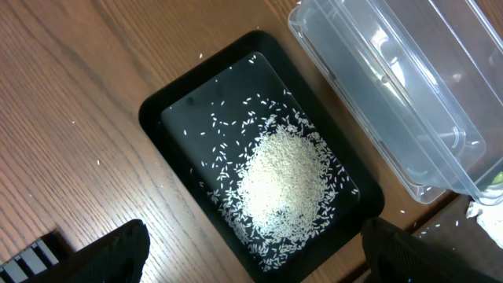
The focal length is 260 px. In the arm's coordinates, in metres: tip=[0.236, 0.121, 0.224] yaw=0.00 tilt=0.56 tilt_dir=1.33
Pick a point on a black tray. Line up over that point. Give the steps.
Black tray: pixel (196, 93)
Where the gripper would land: (225, 183)
Gap right in the image ≈ -0.039 m
Gap up in the image ≈ 0.113 m
Image right, in the arm's axes = (cos(yaw), sin(yaw)) = (cos(0.00), sin(0.00)) = (1.000, 0.000)
Image up, in the arm's axes = (-sin(yaw), cos(yaw)) = (0.000, 1.000)
Move = gap right × image right + gap up × image up = -0.039 × (1.000, 0.000) + 0.113 × (0.000, 1.000) = (-0.039, 0.113) m
Target = tip + move = (0.236, 0.121) + (-0.039, 0.113) = (0.197, 0.234) m
Length of the move = √((-0.039)² + 0.113²) = 0.120 m
Already lined up (within 0.02 m)? 0.120 ≥ 0.02, so no
